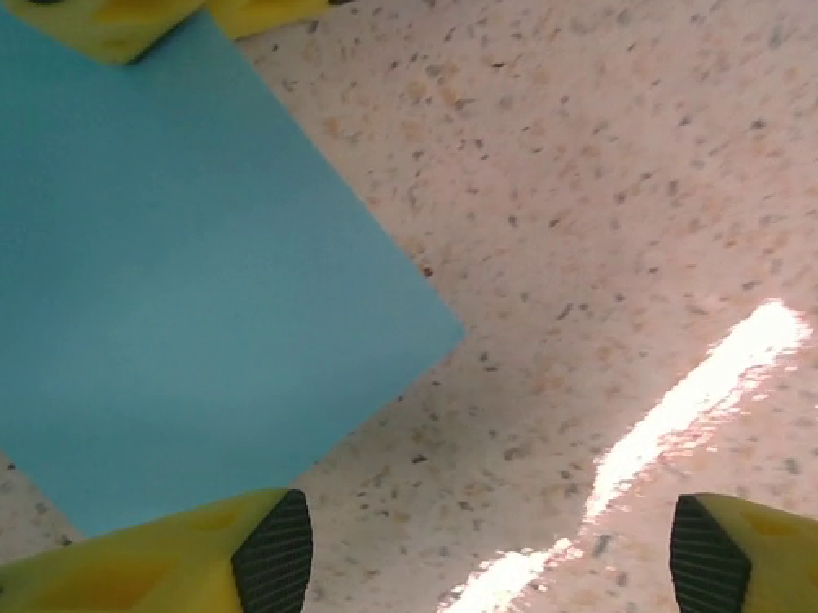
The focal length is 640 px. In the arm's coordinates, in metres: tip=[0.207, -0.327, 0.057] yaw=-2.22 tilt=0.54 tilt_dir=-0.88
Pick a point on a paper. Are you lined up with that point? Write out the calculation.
Paper: pixel (100, 193)
Spot straight below the gripper: (464, 456)
Gap right in the image ≈ -0.071 m
Gap up in the image ≈ 0.053 m
Image right, in the arm's axes = (cos(yaw), sin(yaw)) = (cos(-2.22), sin(-2.22)) = (-0.605, -0.797)
Image up, in the arm's axes = (-sin(yaw), cos(yaw)) = (0.797, -0.605)
Move = gap right × image right + gap up × image up = -0.071 × (-0.605, -0.797) + 0.053 × (0.797, -0.605) = (0.085, 0.025) m
Goal = tip + move = (0.207, -0.327) + (0.085, 0.025) = (0.292, -0.302) m
Distance to move = √(0.085² + 0.025²) = 0.089 m
Lined up (within 0.02 m)? 0.089 ≥ 0.02, so no
